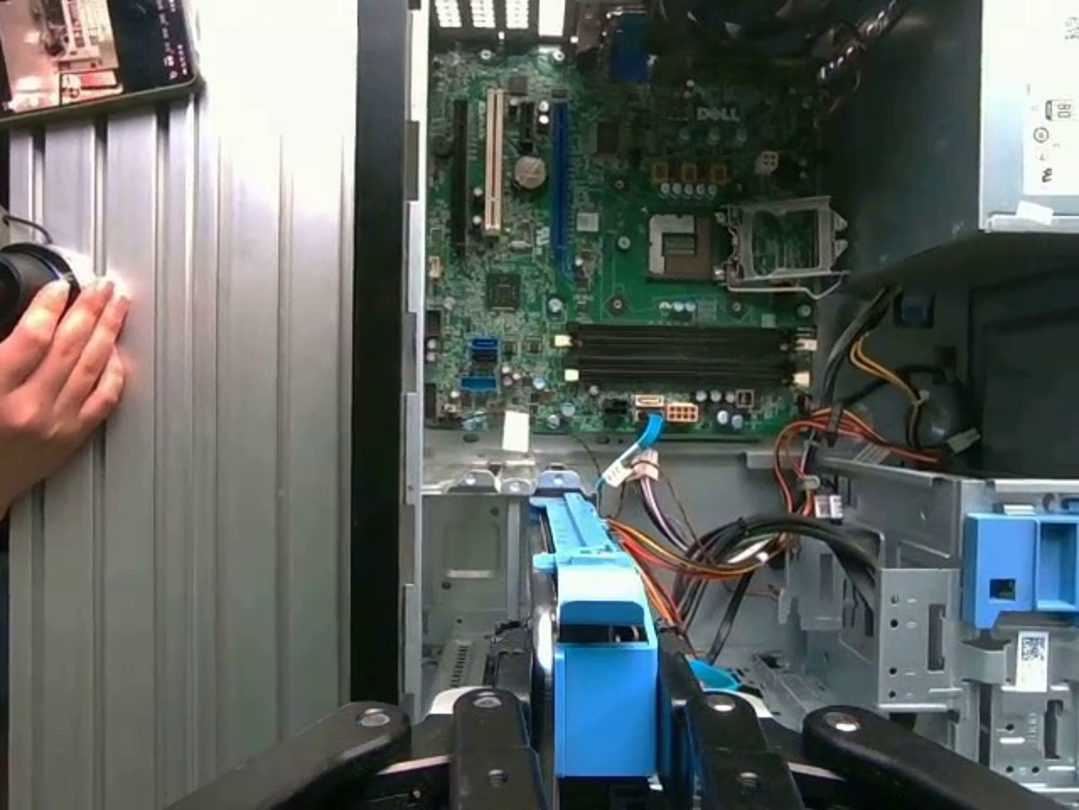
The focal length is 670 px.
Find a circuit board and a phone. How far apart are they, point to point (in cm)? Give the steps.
Circuit board: at (585, 193), depth ≈ 41.5 cm
Phone: at (85, 58), depth ≈ 41.6 cm
Difference in the image plane ≈ 32.7 cm
Depth difference = 41.6 - 41.5 = 0.1 cm
Straight-line distance = √(difference in the image plane² + depth difference²) = √(32.7² + 0.1²) = 32.7 cm
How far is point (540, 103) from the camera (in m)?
0.41
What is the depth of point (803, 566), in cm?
37.9
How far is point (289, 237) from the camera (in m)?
0.43
